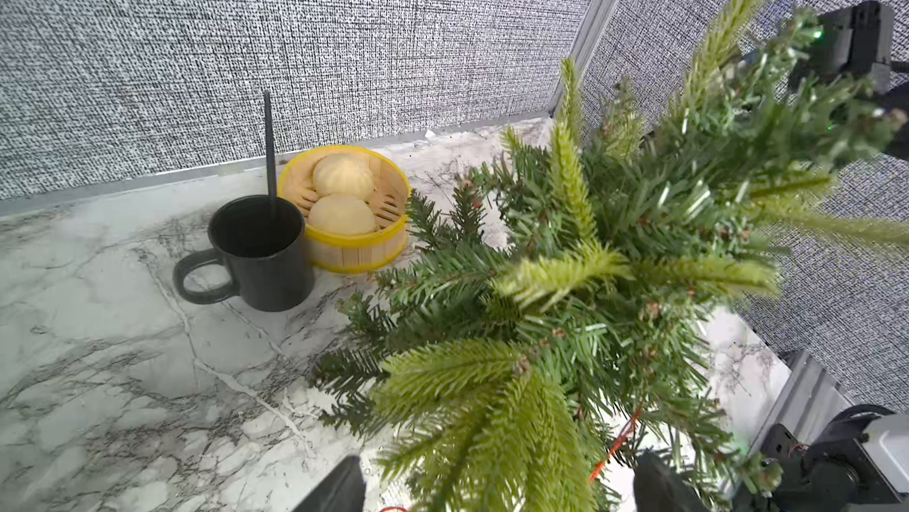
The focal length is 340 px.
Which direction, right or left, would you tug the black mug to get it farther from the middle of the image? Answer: left
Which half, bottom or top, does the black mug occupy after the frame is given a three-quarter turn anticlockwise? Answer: top
